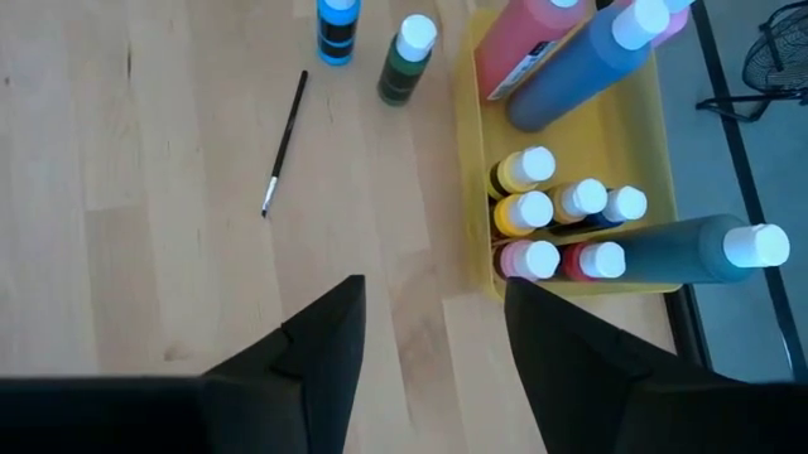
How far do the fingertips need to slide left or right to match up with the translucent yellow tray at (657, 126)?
My estimate is 23.3 centimeters right.
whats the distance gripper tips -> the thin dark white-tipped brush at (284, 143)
Approximately 29.5 centimeters.
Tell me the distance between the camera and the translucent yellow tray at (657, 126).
The depth is 39.1 centimeters.
